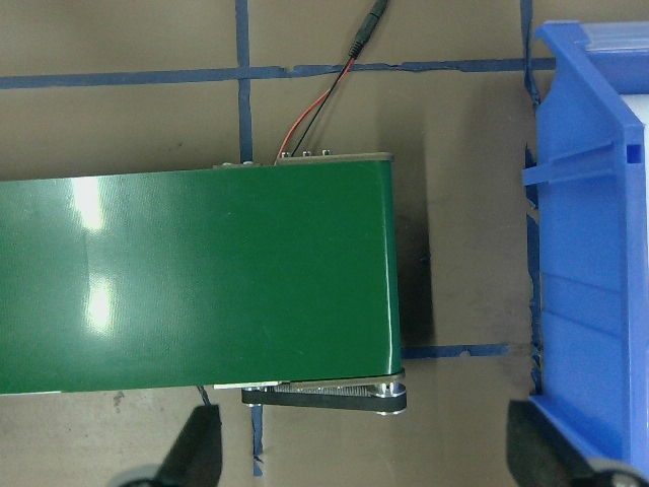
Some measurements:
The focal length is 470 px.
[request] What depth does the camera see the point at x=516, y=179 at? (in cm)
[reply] 39.7cm
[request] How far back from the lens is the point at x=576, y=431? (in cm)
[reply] 33.2cm
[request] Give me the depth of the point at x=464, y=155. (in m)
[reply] 0.396m
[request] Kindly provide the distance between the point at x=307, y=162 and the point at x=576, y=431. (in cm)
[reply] 26.8cm
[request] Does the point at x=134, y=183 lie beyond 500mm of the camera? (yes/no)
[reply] No
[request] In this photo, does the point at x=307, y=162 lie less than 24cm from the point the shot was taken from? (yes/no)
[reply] No
